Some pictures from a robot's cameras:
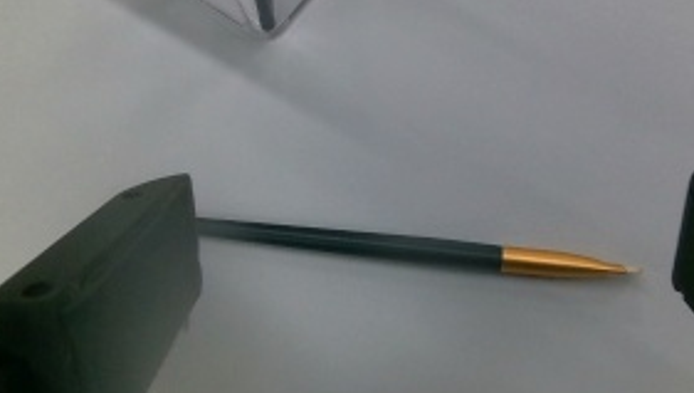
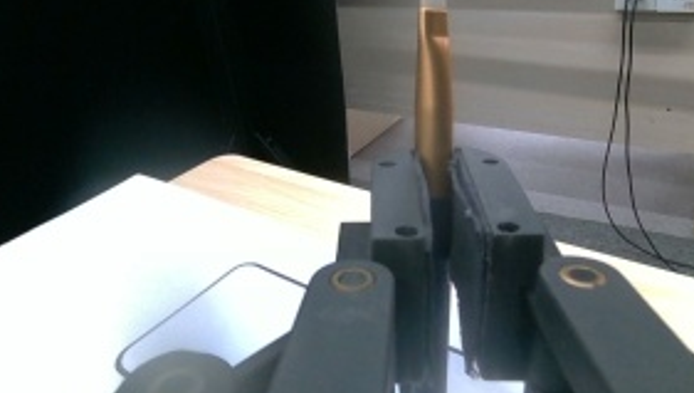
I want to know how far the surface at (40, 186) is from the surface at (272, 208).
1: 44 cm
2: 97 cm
2

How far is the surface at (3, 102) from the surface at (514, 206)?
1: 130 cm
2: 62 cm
1

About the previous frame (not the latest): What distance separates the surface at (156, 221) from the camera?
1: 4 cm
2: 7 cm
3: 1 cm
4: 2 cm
2

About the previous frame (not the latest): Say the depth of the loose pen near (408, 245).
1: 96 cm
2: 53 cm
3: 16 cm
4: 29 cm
3

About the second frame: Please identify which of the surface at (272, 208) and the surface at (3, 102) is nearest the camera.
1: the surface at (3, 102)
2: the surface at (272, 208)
2

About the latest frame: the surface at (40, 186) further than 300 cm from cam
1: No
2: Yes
1

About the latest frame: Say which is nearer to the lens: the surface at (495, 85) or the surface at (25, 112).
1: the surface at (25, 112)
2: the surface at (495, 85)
1

